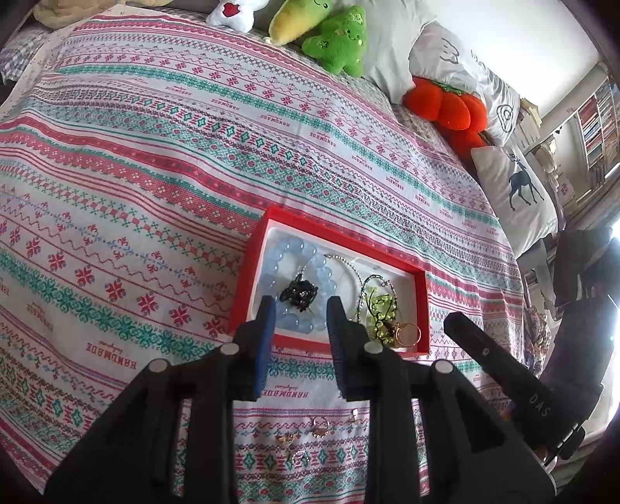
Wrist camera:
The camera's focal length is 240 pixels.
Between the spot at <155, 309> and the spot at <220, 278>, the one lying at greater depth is the spot at <220, 278>.
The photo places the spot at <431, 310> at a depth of 0.284 m.
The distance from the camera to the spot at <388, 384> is 0.057 m.
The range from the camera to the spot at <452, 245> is 0.385 m.
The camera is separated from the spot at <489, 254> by 0.390 m.
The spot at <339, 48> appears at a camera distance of 0.393 m.
